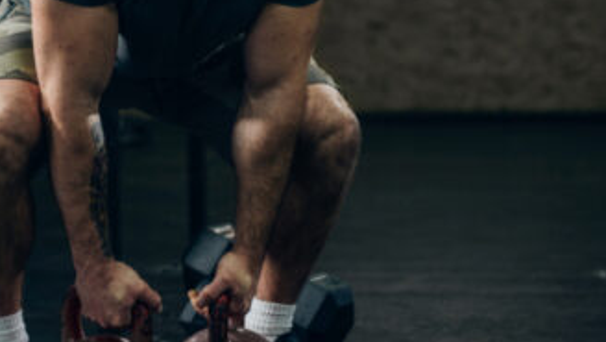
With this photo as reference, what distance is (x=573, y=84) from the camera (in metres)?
7.79

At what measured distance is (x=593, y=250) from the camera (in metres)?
3.66

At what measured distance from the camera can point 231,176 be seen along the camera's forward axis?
17.7 feet

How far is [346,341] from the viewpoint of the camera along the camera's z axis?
262cm

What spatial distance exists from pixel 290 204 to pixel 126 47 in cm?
34

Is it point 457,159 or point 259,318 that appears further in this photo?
point 457,159

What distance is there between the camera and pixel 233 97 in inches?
84.6

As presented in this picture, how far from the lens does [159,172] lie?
5.46m

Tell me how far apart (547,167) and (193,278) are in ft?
10.2

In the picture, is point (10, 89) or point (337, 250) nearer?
point (10, 89)

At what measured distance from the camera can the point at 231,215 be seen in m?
4.46

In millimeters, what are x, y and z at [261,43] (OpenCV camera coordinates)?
(-58, -177, 1961)

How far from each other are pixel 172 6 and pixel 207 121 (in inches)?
10.3

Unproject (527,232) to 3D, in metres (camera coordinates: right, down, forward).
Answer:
(0.61, 0.17, 3.97)

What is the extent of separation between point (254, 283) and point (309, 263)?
25 centimetres

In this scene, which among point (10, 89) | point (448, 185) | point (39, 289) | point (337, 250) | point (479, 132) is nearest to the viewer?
point (10, 89)

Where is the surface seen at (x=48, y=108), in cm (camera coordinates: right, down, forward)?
(-34, -8, 186)

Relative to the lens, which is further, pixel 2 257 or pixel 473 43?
pixel 473 43

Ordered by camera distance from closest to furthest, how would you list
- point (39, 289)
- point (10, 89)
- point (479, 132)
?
point (10, 89), point (39, 289), point (479, 132)

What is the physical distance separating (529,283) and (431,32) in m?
4.72

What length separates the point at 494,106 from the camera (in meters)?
7.83

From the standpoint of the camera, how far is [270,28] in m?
1.96

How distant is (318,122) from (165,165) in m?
3.71
